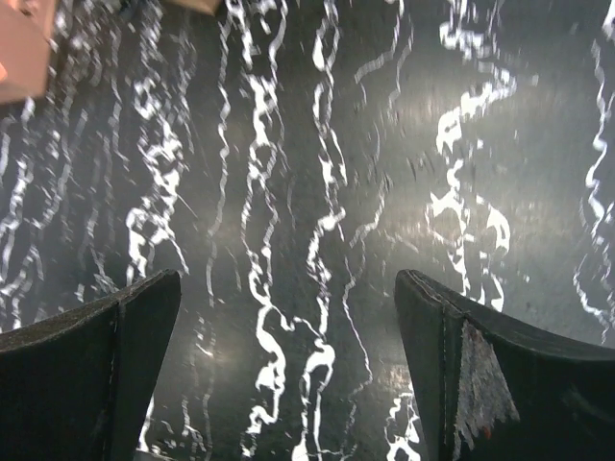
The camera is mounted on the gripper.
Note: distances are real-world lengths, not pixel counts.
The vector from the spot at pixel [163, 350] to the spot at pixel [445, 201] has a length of 0.201 metres.
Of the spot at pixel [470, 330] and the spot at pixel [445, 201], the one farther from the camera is the spot at pixel [445, 201].
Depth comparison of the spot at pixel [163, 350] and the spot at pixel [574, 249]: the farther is the spot at pixel [574, 249].
